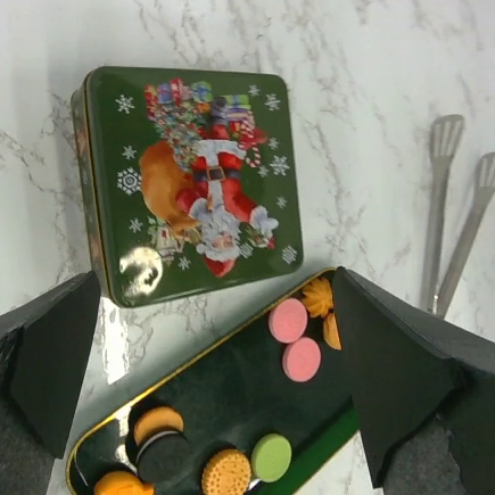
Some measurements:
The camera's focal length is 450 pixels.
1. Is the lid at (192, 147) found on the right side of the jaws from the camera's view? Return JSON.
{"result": false}
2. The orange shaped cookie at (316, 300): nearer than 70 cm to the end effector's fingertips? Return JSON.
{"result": true}
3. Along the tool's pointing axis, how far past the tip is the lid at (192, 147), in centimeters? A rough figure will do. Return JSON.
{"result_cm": 17}
